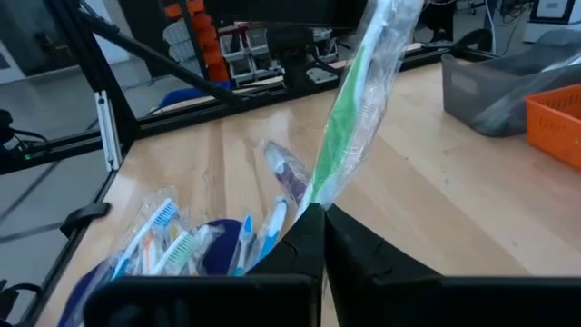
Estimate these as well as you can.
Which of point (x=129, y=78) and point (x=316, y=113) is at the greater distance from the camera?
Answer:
Point (x=129, y=78).
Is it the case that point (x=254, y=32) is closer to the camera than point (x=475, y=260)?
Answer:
No.
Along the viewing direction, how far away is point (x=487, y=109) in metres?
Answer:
0.372 m.
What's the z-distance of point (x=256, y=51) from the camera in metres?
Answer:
2.064 m.
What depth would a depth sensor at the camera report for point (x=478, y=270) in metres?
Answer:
0.235 m.
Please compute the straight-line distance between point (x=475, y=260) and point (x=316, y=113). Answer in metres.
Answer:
0.366 m.
